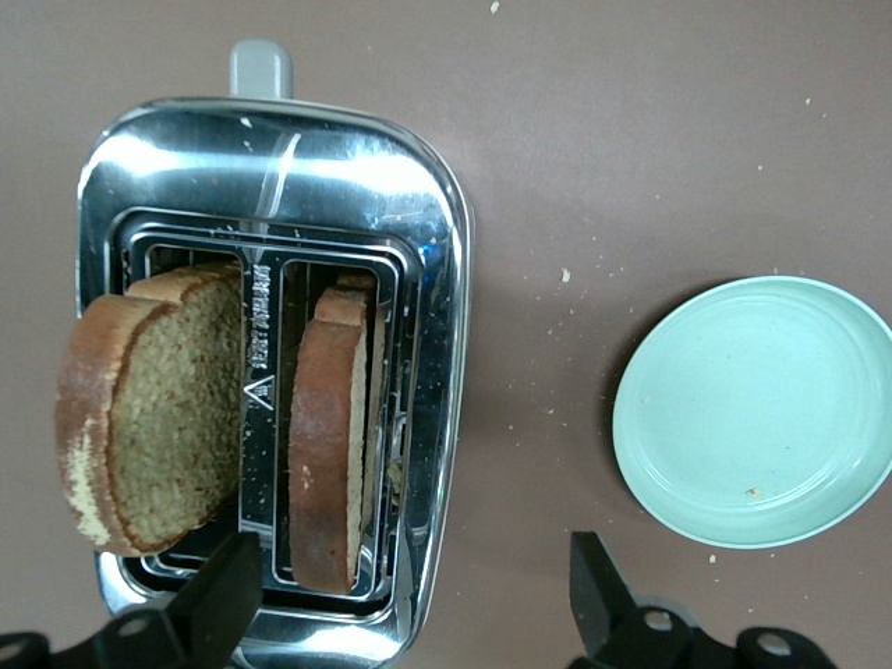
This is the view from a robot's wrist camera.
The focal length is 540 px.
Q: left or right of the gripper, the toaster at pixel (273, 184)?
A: left
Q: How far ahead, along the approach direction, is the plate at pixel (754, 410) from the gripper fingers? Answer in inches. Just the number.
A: 8.7
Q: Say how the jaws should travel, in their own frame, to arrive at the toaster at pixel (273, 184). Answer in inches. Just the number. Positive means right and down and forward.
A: (-2.1, -4.5, 1.5)
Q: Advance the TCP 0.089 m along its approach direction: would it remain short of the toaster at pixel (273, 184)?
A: nope
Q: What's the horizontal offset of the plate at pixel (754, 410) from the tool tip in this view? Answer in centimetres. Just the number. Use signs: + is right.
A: 22.9
